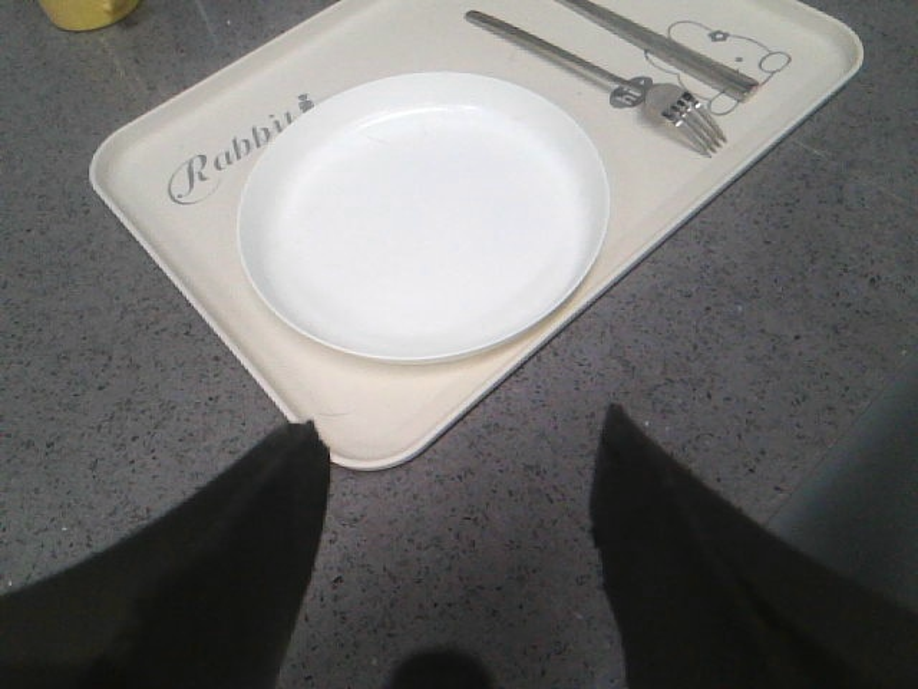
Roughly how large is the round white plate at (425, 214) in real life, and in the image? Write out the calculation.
Real size ≈ 18.2 cm
Edges: (238, 218), (607, 218)
Size in the image = 607 - 238 = 369 px
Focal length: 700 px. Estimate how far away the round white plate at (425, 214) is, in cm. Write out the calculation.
Depth = focal length · real size / size in the image = 700 · 18.2 / 369 = 34.5 cm
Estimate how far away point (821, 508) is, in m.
0.28
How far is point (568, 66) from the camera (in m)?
0.42
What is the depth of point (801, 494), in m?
0.28
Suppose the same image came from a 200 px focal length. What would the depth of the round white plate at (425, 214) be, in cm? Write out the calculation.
Depth = focal length · real size / size in the image = 200 · 18.2 / 369 = 9.9 cm
